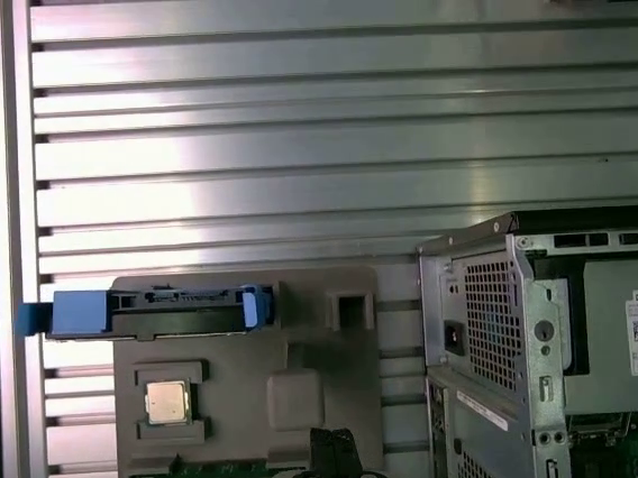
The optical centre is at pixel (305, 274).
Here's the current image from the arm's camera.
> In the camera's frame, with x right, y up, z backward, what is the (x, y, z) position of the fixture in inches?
(0.4, -2.0, -14.4)
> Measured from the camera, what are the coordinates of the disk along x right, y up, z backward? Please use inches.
(-3.0, -0.7, -8.5)
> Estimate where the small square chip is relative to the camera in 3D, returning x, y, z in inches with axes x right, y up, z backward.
(-4.3, -3.9, -13.7)
